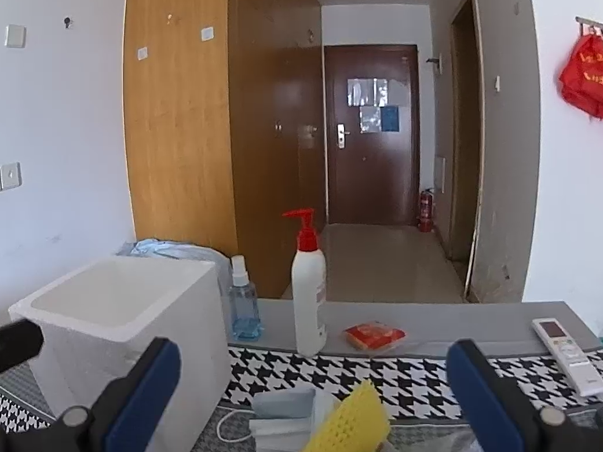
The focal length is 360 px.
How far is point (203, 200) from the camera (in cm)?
156.0
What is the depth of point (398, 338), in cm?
47.4
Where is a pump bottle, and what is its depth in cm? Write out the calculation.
Pixel: (308, 295)
Opposite edges: (302, 208), (315, 355)
Apparent size = √((315 - 302)² + (355 - 208)²) = 148 px
Physical size ≈ 20.0 cm
Distance from the camera = focal length × physical size / apparent size = 360 × 20.0 / 148 = 48.6 cm
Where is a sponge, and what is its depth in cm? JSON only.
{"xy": [346, 440], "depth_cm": 26.7}
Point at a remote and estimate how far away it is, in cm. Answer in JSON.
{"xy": [570, 357], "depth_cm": 37.2}
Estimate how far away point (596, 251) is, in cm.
116.4
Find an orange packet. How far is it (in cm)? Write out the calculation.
Pixel: (374, 335)
Opposite edges: (346, 336), (405, 336)
Apparent size = 405 - 346 = 59 px
Physical size ≈ 8.5 cm
Distance from the camera = focal length × physical size / apparent size = 360 × 8.5 / 59 = 51.9 cm
